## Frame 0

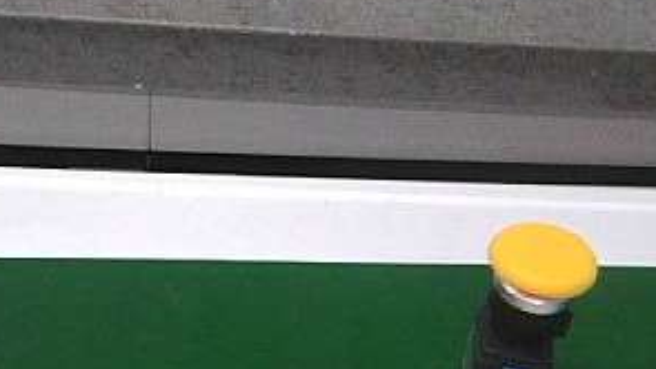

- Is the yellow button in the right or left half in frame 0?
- Right
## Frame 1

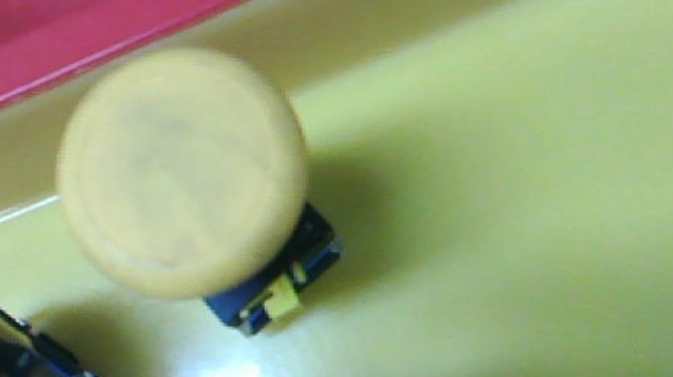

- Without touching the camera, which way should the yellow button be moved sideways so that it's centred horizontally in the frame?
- Right
